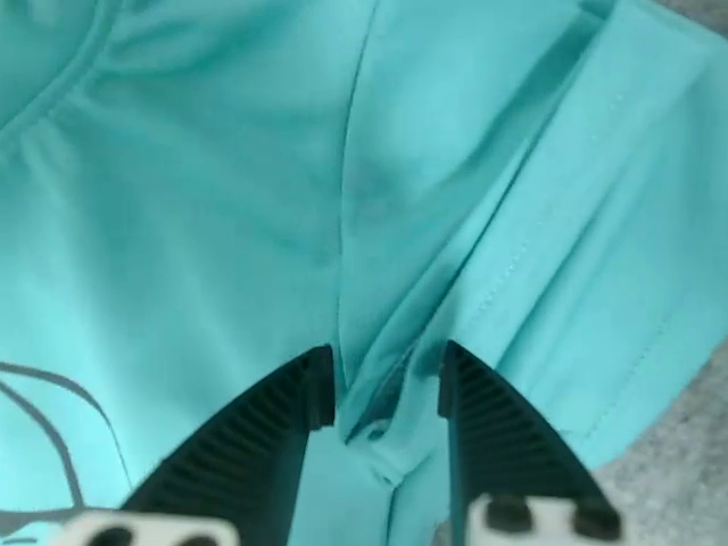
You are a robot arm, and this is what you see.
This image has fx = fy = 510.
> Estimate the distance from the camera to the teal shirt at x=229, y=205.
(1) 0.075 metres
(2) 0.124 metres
2
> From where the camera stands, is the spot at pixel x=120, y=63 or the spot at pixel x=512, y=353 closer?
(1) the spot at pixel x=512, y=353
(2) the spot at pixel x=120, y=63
2
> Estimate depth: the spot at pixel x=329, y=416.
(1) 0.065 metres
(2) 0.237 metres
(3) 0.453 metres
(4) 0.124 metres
4
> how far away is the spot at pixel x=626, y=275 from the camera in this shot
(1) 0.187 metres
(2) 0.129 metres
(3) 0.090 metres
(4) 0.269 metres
2
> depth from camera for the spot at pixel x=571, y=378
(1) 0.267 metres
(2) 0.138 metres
2
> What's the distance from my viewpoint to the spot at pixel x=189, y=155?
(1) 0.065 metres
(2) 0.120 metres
2
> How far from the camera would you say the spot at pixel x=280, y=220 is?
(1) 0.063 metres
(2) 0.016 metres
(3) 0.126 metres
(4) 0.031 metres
3
